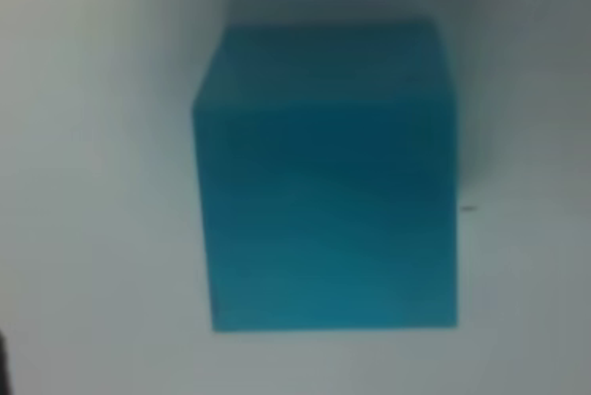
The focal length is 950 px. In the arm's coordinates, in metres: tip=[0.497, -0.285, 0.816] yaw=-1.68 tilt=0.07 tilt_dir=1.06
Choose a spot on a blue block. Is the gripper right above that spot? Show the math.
Blue block: pixel (324, 124)
Going straight down, the gripper lands at: (333, 240)
Error right in the picture ≈ -0.001 m
Error up in the picture ≈ 0.020 m
Picture right, in the arm's axes = (cos(yaw), sin(yaw)) = (cos(-1.68), sin(-1.68)) = (-0.109, -0.994)
Picture up, in the arm's axes = (-sin(yaw), cos(yaw)) = (0.994, -0.109)
Move = error right × picture right + error up × picture up = -0.001 × (-0.109, -0.994) + 0.020 × (0.994, -0.109) = (0.020, -0.001) m
Goal = tip + move = (0.497, -0.285) + (0.020, -0.001) = (0.517, -0.286) m
Distance to move = √(0.020² + (-0.001)²) = 0.02002 m
Lined up (within 0.02 m)? 0.02002 ≥ 0.02, so no
